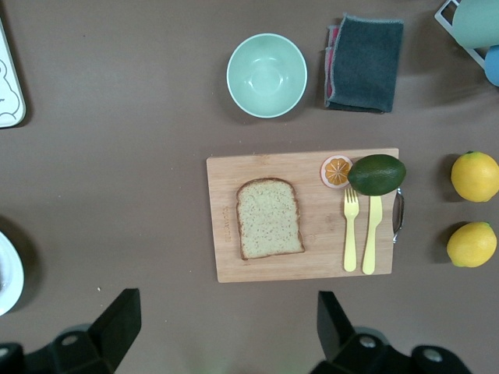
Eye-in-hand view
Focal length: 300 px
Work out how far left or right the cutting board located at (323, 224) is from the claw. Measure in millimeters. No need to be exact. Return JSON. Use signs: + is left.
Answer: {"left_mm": -144}
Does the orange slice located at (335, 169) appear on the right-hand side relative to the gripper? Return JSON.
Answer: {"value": true}
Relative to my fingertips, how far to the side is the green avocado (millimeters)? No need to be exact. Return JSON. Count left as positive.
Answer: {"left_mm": -206}
